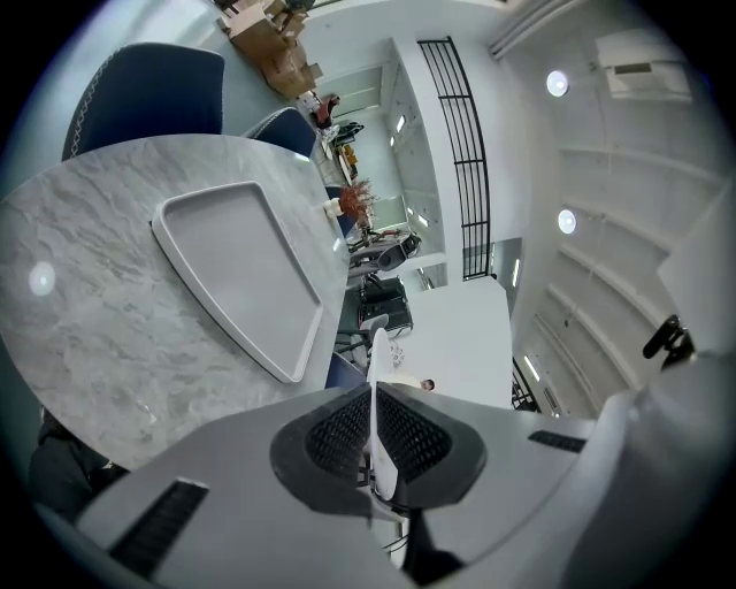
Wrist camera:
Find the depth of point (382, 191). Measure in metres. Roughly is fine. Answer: 5.8
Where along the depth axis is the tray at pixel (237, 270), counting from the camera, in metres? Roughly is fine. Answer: 0.3
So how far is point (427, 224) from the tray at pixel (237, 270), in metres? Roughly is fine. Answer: 5.3
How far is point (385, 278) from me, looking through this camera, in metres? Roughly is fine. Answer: 4.4
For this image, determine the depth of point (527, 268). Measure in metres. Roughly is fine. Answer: 4.1
